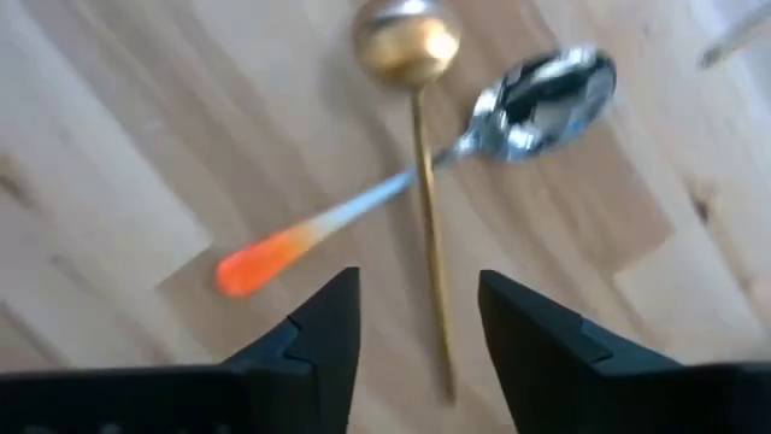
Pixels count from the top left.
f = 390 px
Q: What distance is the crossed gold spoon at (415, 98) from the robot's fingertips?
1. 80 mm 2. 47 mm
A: 1. 80 mm
